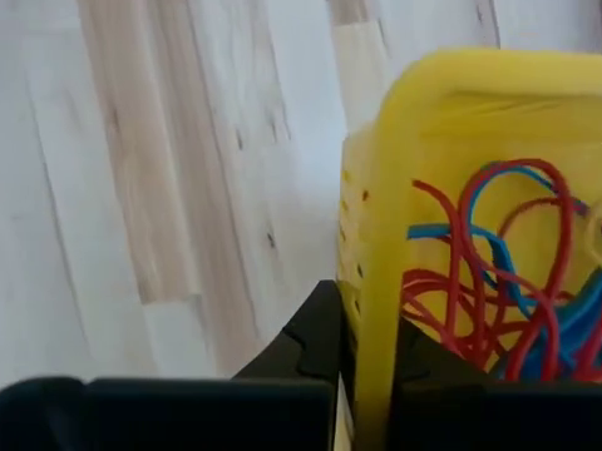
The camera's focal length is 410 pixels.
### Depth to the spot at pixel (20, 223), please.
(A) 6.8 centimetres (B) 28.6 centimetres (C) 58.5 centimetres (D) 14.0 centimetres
(B) 28.6 centimetres

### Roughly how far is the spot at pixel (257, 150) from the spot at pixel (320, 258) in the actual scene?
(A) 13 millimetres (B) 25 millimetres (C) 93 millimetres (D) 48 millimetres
(C) 93 millimetres

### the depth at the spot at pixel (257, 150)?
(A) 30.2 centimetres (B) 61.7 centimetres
(A) 30.2 centimetres

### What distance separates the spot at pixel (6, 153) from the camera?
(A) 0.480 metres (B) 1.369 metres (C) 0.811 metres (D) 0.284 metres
(D) 0.284 metres

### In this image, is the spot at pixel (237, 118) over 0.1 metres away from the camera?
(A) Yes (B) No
(A) Yes

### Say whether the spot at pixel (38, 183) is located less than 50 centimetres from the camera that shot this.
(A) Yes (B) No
(A) Yes

